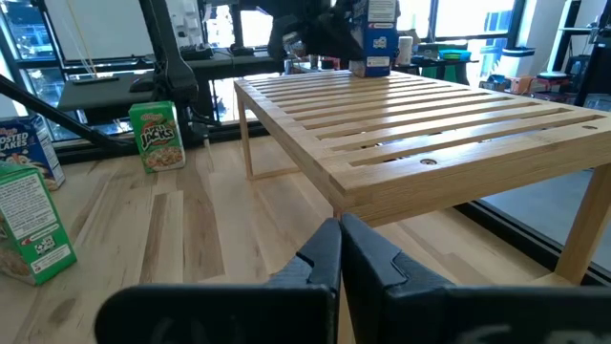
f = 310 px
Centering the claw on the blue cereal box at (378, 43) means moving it 81 mm to the right and 72 mm up.
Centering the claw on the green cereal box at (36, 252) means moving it 298 mm to the left and 136 mm down.
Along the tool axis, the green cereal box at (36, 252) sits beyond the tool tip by 173 mm.
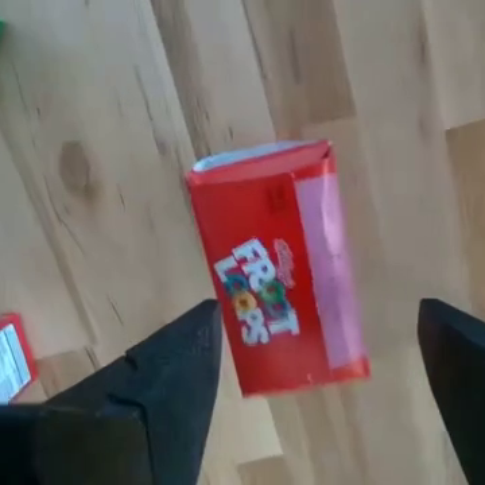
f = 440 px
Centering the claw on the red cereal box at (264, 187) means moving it 16 mm to the left and 29 mm up.
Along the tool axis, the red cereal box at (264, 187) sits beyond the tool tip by 17 mm.
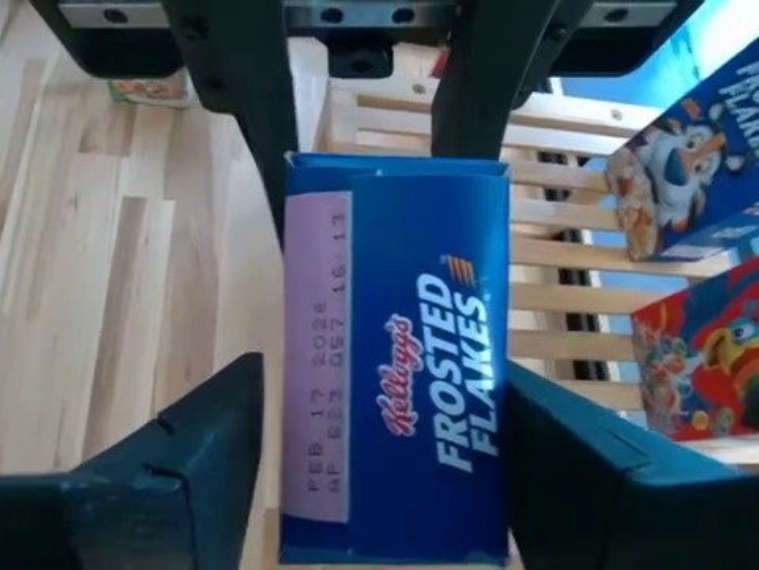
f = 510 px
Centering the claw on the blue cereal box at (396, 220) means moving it 1 mm to the right and 35 mm up.
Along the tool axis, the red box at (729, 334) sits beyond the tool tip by 109 mm.
